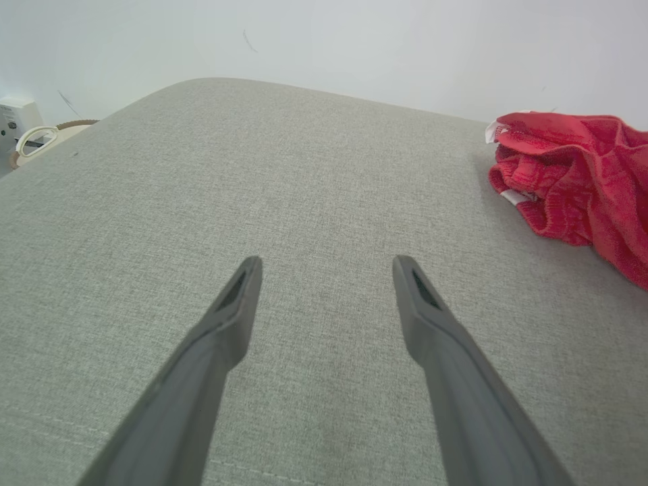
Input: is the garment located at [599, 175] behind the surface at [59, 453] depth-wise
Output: yes
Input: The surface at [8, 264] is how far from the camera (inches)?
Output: 7.6
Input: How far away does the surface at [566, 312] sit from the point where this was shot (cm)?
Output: 19.7
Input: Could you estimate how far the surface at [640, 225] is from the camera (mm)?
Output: 202
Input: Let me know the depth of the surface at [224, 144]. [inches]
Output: 11.5
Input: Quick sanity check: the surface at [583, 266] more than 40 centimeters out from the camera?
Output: no
